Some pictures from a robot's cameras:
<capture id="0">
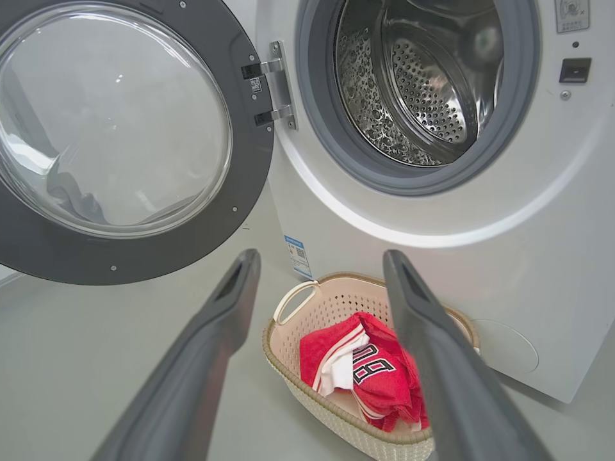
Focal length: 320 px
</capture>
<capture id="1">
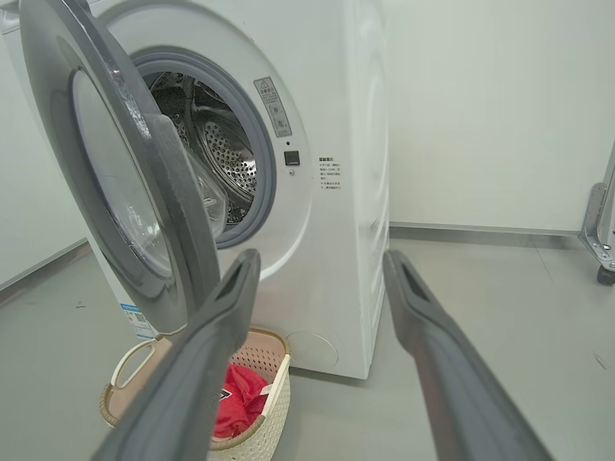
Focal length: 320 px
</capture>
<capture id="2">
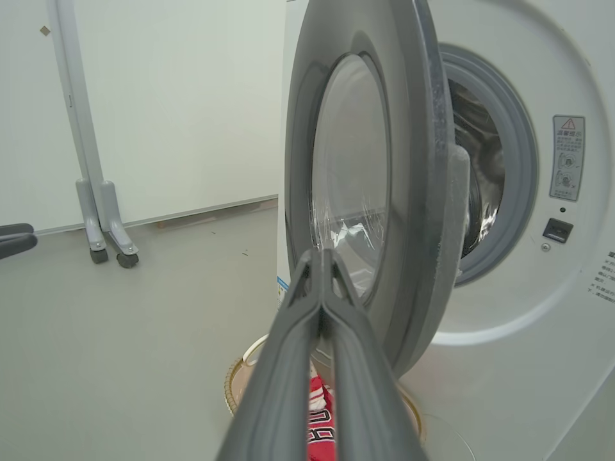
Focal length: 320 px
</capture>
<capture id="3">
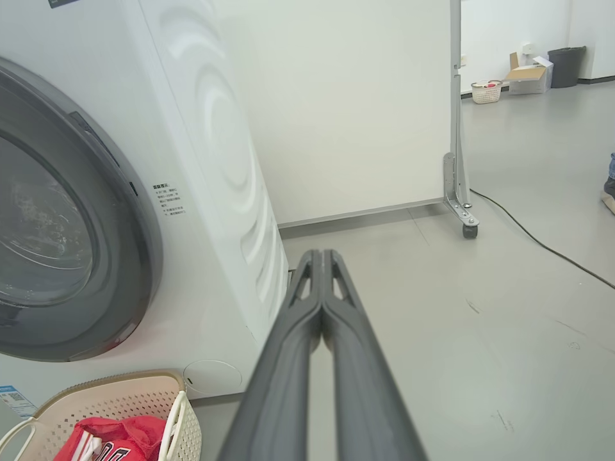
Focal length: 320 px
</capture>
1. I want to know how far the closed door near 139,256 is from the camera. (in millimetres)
417 millimeters
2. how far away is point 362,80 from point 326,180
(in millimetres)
324 millimeters
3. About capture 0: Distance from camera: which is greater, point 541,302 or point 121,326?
Point 121,326
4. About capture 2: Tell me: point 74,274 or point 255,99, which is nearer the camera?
Point 74,274
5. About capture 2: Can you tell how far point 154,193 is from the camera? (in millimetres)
1105 millimeters
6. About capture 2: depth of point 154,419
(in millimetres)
569 millimeters
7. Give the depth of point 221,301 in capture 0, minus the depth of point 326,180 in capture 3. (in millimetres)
-1019 millimeters
